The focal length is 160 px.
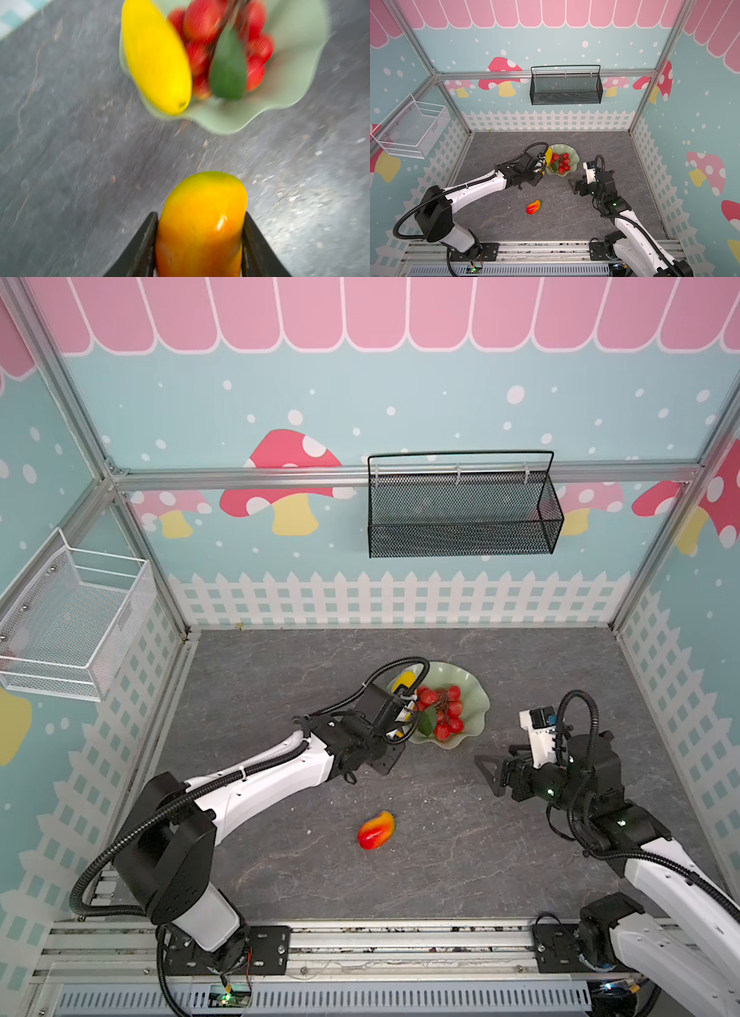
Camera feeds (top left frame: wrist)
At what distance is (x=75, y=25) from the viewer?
0.279 meters

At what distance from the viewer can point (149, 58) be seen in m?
0.136

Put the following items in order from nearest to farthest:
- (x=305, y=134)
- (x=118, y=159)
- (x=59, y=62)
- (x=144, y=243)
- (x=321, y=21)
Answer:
(x=144, y=243) → (x=321, y=21) → (x=305, y=134) → (x=118, y=159) → (x=59, y=62)

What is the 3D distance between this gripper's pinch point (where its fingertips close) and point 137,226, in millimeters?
154

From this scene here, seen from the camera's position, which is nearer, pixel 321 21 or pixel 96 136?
pixel 321 21

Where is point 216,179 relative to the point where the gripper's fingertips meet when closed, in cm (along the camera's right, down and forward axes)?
(1.1, -2.7, -1.1)

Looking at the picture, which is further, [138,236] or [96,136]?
[96,136]

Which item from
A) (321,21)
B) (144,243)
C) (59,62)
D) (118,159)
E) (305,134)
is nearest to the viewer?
(144,243)

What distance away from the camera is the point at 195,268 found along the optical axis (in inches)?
2.78

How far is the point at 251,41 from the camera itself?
0.578 ft

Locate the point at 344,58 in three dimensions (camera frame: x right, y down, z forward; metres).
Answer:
(0.219, -0.103, 0.195)

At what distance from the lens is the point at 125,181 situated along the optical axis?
22.8 centimetres

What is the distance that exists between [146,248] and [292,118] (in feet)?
0.713

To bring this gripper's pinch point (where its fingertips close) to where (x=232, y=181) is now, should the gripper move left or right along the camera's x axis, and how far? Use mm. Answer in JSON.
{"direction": "right", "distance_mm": 20}

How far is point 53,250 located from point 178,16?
33.2cm

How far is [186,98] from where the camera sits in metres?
0.146

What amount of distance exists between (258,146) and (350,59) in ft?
0.555

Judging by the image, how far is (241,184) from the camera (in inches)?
3.46

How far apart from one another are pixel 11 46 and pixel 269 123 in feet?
1.505

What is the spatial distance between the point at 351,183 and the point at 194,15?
0.834 ft

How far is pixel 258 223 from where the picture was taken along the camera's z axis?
0.626ft

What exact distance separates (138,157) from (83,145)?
0.091 metres

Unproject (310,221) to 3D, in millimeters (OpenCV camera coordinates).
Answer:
(154, 95, 180)

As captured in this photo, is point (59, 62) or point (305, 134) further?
point (59, 62)

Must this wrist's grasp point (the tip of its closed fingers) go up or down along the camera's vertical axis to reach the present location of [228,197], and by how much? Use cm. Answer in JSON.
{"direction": "up", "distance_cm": 2.0}

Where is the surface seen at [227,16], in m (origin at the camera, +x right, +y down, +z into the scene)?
(0.038, -0.102, 0.133)

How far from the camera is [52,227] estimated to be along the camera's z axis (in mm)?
240
